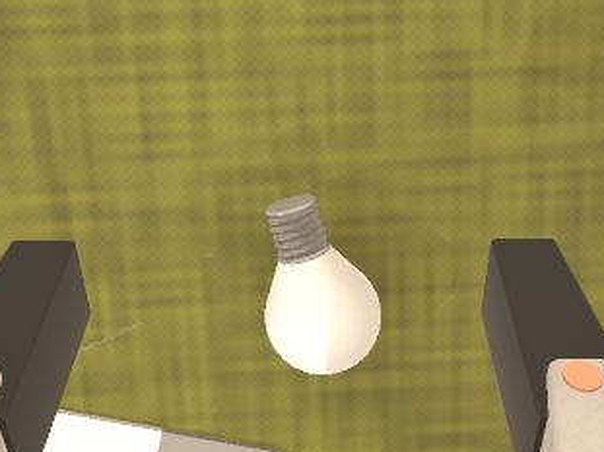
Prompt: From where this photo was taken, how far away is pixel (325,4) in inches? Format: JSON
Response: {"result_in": 8.2}

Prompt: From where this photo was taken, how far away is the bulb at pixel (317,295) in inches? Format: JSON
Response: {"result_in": 7.9}

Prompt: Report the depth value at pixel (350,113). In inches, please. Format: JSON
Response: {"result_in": 8.5}

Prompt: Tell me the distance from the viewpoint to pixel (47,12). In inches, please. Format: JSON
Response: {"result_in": 8.1}

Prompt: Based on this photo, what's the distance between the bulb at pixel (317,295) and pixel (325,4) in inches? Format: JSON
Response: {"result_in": 2.9}

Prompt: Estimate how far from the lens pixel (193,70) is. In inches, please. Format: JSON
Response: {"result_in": 8.3}

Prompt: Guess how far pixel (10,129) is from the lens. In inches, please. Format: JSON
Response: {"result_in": 8.4}

